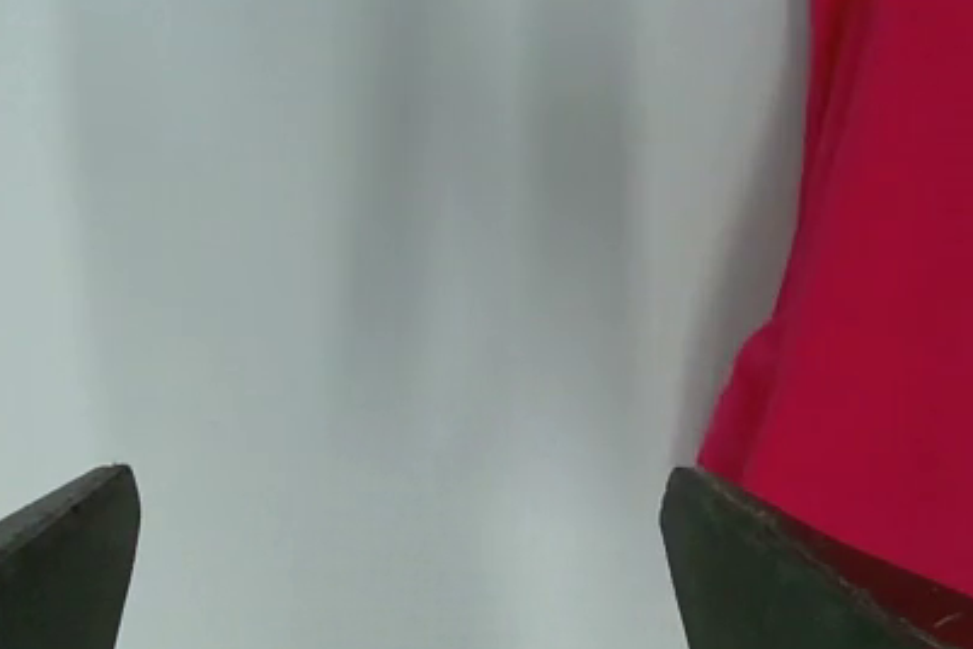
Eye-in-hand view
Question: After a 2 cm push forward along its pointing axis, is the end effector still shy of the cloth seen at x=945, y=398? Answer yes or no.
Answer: Yes

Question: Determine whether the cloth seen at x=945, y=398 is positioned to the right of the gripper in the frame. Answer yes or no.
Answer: Yes

